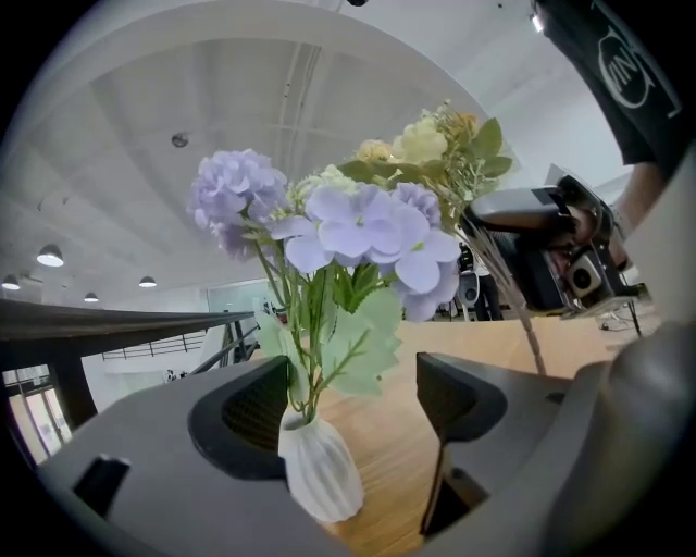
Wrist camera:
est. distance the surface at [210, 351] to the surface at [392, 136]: 583 centimetres.
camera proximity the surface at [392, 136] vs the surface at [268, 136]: The surface at [268, 136].
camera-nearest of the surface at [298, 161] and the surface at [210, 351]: The surface at [298, 161].
